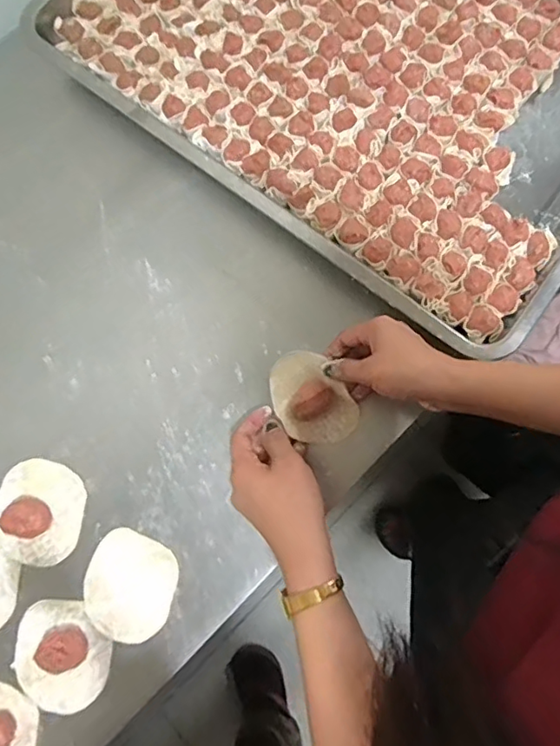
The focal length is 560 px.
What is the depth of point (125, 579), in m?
0.471
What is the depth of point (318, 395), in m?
0.494
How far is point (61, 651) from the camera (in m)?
0.453
